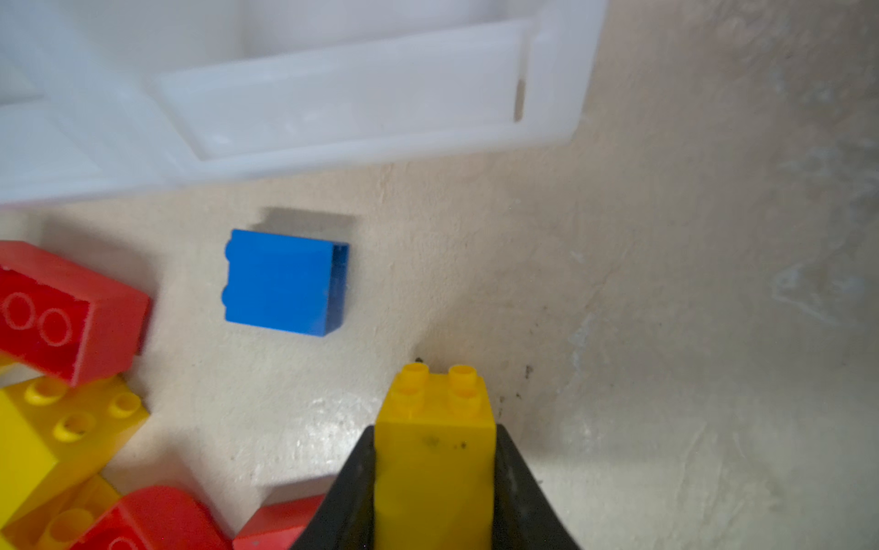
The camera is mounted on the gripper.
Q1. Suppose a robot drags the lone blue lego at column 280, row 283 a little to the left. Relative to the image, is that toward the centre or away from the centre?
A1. Away from the centre

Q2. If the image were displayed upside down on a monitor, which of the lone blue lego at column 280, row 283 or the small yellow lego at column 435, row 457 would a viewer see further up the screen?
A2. The small yellow lego

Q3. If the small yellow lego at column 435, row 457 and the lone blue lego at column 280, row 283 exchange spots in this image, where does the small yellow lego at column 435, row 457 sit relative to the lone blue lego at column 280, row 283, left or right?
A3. Left

